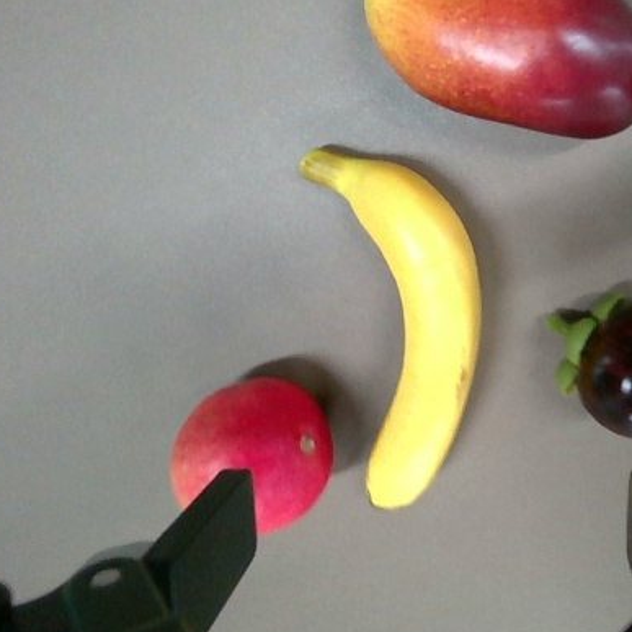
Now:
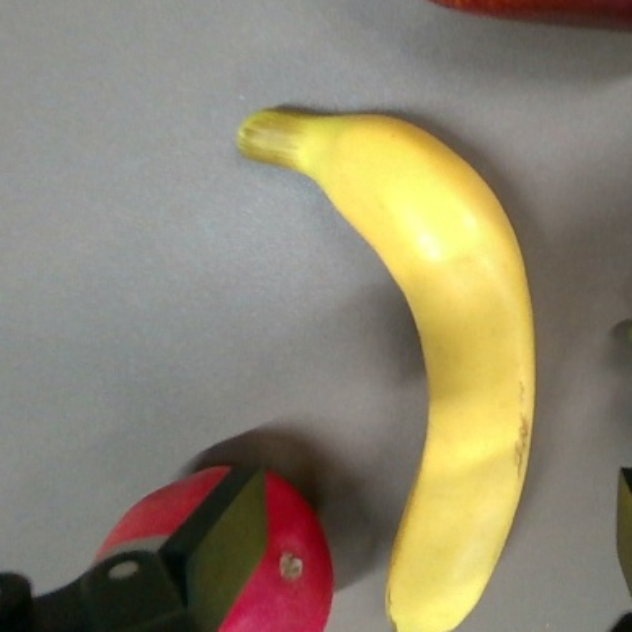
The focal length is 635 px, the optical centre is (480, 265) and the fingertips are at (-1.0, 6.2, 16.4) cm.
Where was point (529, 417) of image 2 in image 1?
[469, 368]
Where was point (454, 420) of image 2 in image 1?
[420, 365]
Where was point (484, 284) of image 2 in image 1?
[446, 281]
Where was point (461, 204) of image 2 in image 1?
[437, 230]
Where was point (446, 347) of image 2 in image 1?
[419, 317]
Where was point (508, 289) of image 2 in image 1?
[462, 286]
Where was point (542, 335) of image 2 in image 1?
[490, 316]
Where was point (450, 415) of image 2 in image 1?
[417, 362]
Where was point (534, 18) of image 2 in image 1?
[491, 121]
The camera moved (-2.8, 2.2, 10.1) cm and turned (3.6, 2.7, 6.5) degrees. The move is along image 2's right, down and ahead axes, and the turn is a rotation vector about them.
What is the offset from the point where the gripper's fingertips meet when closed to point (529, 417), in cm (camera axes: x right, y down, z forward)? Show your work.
In image 1: (469, 368)
Lens distortion: small
With the camera's turn undone = (469, 368) rotated by (-3.6, -2.7, -6.5) degrees = (453, 412)
Parallax in x = 453 − 529 = -76 px
Pixels from centre = 453 − 480 = -27 px
Depth = (focal length × move right − pixels from centre × move ahead) ÷ parallax = (635 × (-2.8) − (-27) × 10.1) ÷ (-76) = (-1778 − (-272.7)) ÷ (-76) = -1505.3 ÷ (-76) = 19.8 cm
Right of the camera = (x − centre x) × depth ÷ focal length = (529 − 480) × 19.8 ÷ 635 = 1.5 cm
Down from the camera = (y − centre y) × depth ÷ focal length = (417 − 265) × 19.8 ÷ 635 = 4.7 cm
Offset = (right, down, depth) − fingertips = (1.5, 4.7, 19.8) − (-1.0, 6.2, 16.4) = (2.5, -1.5, 3.4) cm
Between the fingers? no
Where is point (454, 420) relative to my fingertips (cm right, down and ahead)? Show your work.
In image 1: (420, 365)
Lens distortion: small
With the camera's turn undone = (420, 365) rotated by (-3.6, -2.7, -6.5) degrees = (403, 415)
Parallax in x = 403 − 454 = -51 px
Pixels from centre = 403 − 480 = -77 px
Depth = (focal length × move right − pixels from centre × move ahead) ÷ parallax = (635 × (-2.8) − (-77) × 10.1) ÷ (-51) = (-1778 − (-777.7)) ÷ (-51) = -1000.3 ÷ (-51) = 19.6 cm
Right of the camera = (x − centre x) × depth ÷ focal length = (454 − 480) × 19.6 ÷ 635 = -0.8 cm
Down from the camera = (y − centre y) × depth ÷ focal length = (420 − 265) × 19.6 ÷ 635 = 4.8 cm
Offset = (right, down, depth) − fingertips = (-0.8, 4.8, 19.6) − (-1.0, 6.2, 16.4) = (0.2, -1.4, 3.2) cm
Between the fingers? no
